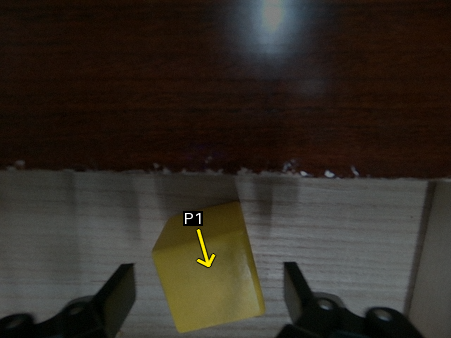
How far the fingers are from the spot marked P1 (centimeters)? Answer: about 3.4 cm
